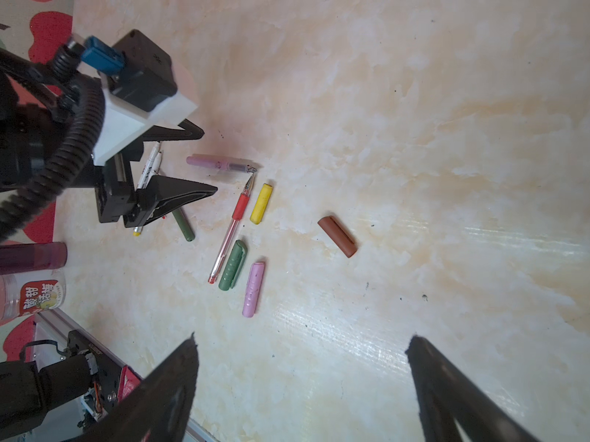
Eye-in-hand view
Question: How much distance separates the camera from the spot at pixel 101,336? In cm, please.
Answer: 46

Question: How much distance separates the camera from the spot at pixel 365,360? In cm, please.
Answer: 22

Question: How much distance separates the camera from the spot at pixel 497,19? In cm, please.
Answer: 17

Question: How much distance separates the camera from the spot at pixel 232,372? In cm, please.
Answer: 30

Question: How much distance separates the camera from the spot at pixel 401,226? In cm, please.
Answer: 20

